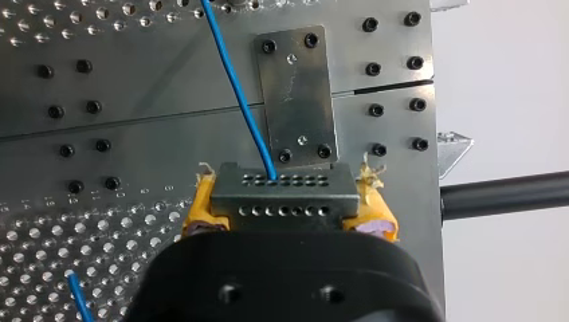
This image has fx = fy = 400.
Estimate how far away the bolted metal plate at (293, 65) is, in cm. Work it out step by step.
Physical span ≈ 4.9 cm
Edges: (265, 102), (330, 93)
Apparent span = sqrt((330 - 265)^2 + (102 - 93)^2) = 66 px
Distance = focal length * physical span / apparent span = 400 * 4.9 / 66 = 29.7 cm
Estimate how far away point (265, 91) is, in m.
0.30
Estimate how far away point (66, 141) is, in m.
0.32
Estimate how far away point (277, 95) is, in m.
0.30
